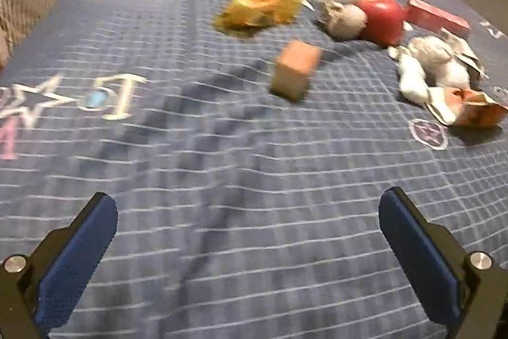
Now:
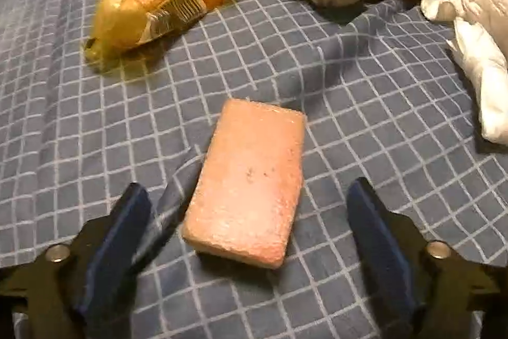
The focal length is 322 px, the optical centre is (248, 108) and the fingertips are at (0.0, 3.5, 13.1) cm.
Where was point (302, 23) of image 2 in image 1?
[323, 39]
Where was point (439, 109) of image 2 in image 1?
[381, 83]
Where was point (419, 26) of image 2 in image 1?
[384, 57]
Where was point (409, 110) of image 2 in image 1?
[365, 79]
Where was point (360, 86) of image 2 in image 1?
[345, 66]
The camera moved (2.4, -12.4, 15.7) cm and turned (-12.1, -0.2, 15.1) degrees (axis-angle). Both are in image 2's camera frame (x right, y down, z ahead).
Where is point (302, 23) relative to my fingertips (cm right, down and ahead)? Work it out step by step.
Match in image 1: (323, 39)
Lens distortion: small
Corrected for the turn = (323, 39) rotated by (12.1, 0.2, -15.1) degrees = (298, -55)
Disparity in y = -55 - 23 = -78 px
Pixels from centre = -55 - 108 = -163 px
Depth = (focal length · move down - pixels from centre · move ahead) / disparity = (322 · (-12.4) - (-163) · 15.7) / (-78) = (-3992.8 - (-2559.1)) / (-78) = -1433.7 / (-78) = 18.4 cm
Right of the camera ≈ 3.2 cm
Down from the camera ≈ -5.0 cm
Offset = (right, down, depth) - fingertips = (3.2, -5.0, 18.4) - (0.0, 3.5, 13.1) = (3.2, -8.5, 5.3) cm
Is that point where the fingertips would close? no
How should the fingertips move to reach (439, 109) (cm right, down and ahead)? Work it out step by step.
Match in image 1: (381, 83)
Lens distortion: large, but it has little effect on this depth
Corrected for the turn = (381, 83) rotated by (12.1, 0.2, -15.1) degrees = (368, -23)
Disparity in y = -23 - 109 = -132 px
Pixels from centre = -23 - 108 = -131 px
Depth = (focal length · move down - pixels from centre · move ahead) / disparity = (322 · (-12.4) - (-131) · 15.7) / (-132) = (-3992.8 - (-2056.7)) / (-132) = -1936.1 / (-132) = 14.7 cm
Right of the camera ≈ 10.0 cm
Down from the camera ≈ 0.1 cm
Offset = (right, down, depth) - fingertips = (10.0, 0.1, 14.7) - (0.0, 3.5, 13.1) = (10.0, -3.4, 1.6) cm
Is that point where the fingertips would close? no
